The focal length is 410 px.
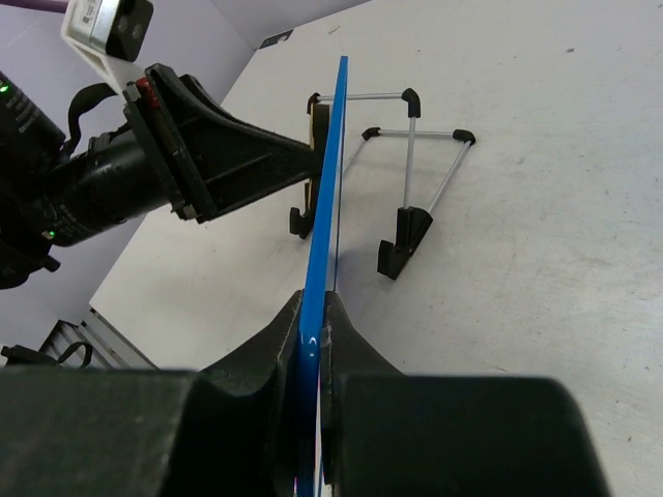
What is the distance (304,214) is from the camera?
48.7cm

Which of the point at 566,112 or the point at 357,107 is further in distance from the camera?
the point at 357,107

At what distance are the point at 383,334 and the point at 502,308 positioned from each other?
10.4cm

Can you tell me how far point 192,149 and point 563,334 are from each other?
0.920ft

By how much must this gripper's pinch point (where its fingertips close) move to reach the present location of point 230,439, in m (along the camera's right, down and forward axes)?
(-0.003, 0.001, -0.112)

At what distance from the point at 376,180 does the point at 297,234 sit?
117mm

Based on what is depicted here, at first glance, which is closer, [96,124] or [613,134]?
[613,134]

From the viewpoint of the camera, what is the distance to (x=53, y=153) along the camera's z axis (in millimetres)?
264

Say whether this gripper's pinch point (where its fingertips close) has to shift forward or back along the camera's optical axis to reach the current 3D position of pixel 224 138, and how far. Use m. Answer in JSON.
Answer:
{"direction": "forward", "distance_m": 0.116}

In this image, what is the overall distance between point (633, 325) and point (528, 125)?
0.211m

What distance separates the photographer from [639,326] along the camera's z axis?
0.255 m

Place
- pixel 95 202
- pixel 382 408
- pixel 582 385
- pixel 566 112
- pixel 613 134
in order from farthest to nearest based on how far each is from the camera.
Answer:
pixel 566 112, pixel 613 134, pixel 95 202, pixel 582 385, pixel 382 408

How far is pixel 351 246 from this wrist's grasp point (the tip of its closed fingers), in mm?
294

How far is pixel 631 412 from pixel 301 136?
1.708 ft

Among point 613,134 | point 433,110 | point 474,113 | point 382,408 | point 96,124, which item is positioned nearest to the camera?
point 382,408

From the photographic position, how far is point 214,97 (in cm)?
93.7

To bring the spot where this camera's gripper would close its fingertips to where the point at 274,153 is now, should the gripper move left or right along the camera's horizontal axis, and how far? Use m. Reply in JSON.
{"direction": "left", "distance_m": 0.032}

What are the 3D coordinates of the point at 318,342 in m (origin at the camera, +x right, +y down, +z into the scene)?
(-0.003, 0.021, 0.098)

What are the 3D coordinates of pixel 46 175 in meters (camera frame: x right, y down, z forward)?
(-0.195, -0.054, 0.273)

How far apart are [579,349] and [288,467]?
264mm

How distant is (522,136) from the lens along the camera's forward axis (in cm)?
38.3

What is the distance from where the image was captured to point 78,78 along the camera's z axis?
745mm

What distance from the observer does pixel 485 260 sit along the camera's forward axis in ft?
1.119

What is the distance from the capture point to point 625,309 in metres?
0.265

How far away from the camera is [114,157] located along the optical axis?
0.270 m

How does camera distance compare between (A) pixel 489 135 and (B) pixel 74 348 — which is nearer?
(A) pixel 489 135

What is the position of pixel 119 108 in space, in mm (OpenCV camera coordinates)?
(-423, -292, 802)
